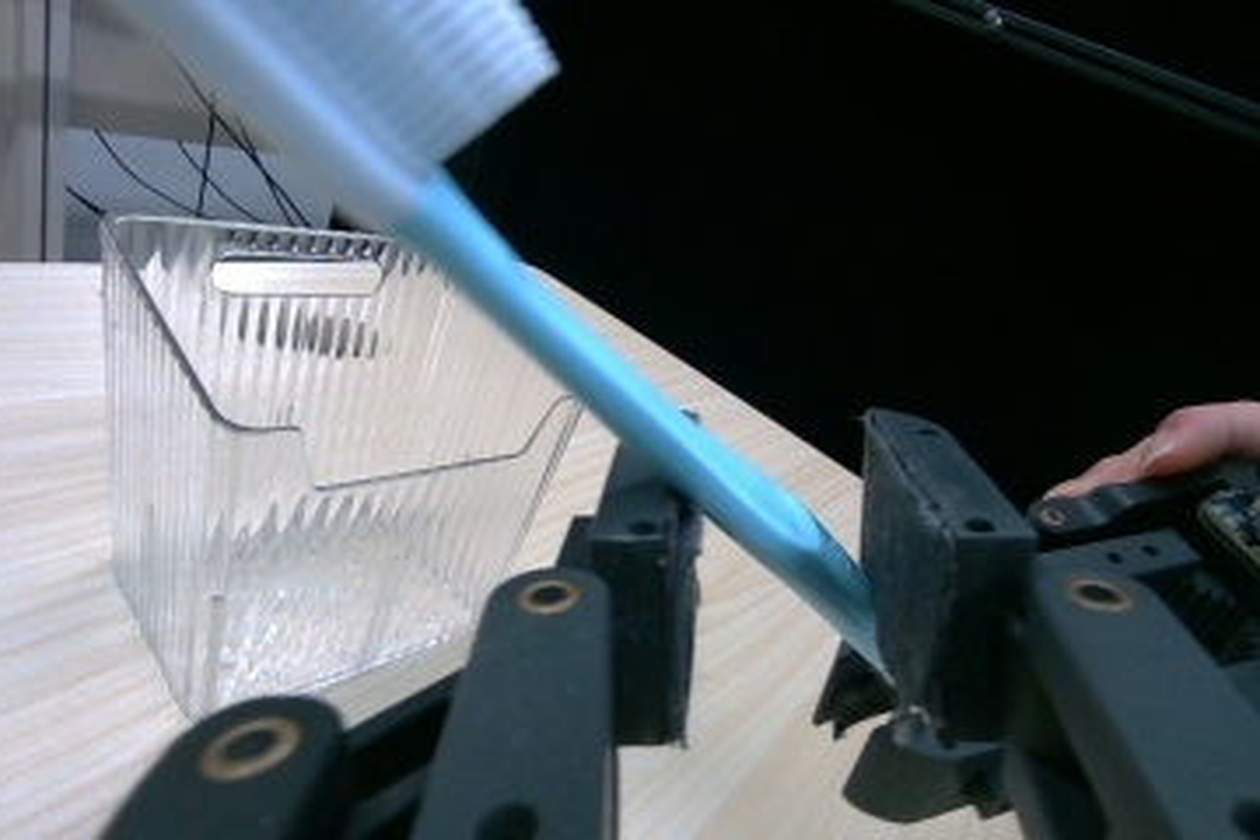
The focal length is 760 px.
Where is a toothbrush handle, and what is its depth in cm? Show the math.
Pixel: (750, 505)
Edges: (421, 202), (874, 624)
Span in pixels = √((874 − 421)² + (624 − 202)²) = 619 px
True span ≈ 7.2 cm
Depth = focal length × true span / span in pixels = 760 × 7.2 / 619 = 8.8 cm
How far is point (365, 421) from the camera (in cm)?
28.7
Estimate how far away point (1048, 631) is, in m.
0.065
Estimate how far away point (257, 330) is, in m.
0.244
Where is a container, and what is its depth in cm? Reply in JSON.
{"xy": [341, 425], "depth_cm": 28.1}
